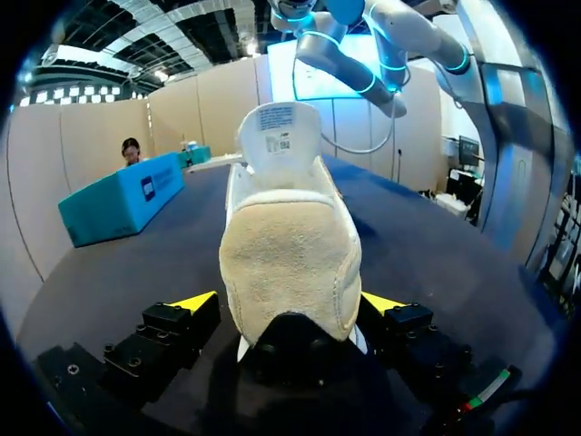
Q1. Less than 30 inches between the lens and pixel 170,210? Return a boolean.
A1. True

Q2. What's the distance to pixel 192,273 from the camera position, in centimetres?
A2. Pixel 192,273 sits about 21.0 centimetres away.

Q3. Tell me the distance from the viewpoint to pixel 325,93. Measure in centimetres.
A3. Estimated at 133.0 centimetres.

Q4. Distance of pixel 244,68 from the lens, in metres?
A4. 1.643 metres.

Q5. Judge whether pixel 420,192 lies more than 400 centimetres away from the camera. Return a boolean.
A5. False

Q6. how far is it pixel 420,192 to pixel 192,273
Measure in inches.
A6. Straight line: 115.9 inches.

